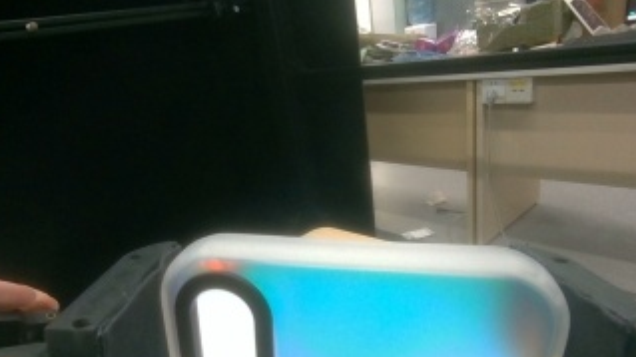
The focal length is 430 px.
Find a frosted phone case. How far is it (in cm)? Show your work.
Pixel: (411, 332)
Opposite edges: (170, 356), (561, 356)
Span in the image = 561 − 170 = 391 px
Actual span ≈ 7.1 cm
Depth = focal length × actual span / span in the image = 430 × 7.1 / 391 = 7.8 cm
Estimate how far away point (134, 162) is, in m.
1.19
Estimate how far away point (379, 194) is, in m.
2.55
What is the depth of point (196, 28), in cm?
125.6
